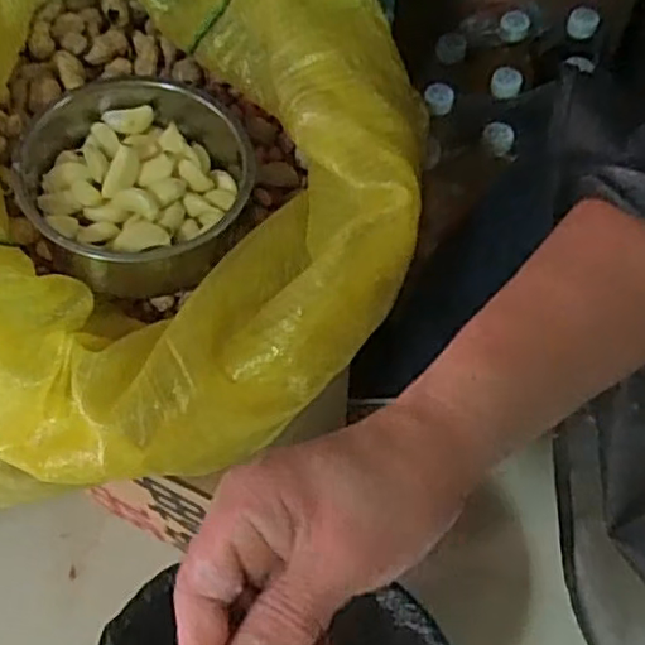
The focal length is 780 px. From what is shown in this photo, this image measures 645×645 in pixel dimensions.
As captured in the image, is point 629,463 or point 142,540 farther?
point 142,540

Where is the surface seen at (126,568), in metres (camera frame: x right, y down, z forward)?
(-0.205, 0.257, 0.785)

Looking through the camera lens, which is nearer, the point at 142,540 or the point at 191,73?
the point at 191,73

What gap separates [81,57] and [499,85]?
1.462ft

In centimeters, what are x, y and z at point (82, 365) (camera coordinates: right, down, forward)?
(-11.6, 2.1, 36.7)

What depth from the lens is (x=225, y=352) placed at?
0.399 m

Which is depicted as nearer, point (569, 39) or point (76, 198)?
point (76, 198)

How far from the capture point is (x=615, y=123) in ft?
1.327

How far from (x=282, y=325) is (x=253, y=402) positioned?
41 millimetres

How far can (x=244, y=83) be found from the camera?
0.499m

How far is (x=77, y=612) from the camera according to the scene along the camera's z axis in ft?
2.548

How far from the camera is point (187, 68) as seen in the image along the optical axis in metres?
0.514

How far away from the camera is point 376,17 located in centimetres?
49.1

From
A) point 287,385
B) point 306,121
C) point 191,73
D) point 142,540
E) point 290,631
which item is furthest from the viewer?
point 142,540

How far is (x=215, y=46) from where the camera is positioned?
0.496 m

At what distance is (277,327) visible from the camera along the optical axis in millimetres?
395

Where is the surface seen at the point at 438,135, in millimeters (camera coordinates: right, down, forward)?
(108, -176, 768)

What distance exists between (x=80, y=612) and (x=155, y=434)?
506mm

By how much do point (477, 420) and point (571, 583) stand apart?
0.316m

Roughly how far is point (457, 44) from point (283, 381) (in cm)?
55.8

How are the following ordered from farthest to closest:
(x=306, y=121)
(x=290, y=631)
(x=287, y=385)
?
(x=306, y=121) > (x=287, y=385) > (x=290, y=631)

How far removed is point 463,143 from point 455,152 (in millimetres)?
19

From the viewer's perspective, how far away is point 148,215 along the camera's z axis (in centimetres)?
42.5
